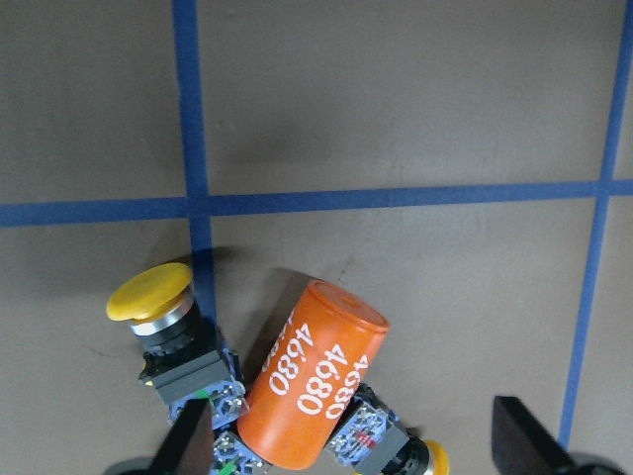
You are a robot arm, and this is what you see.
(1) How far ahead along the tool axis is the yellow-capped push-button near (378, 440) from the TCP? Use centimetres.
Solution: roughly 7 cm
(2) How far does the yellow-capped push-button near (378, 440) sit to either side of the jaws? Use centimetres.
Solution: 2 cm to the right
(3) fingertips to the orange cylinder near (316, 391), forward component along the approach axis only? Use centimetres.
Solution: roughly 4 cm
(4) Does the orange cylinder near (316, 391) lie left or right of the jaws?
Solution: left
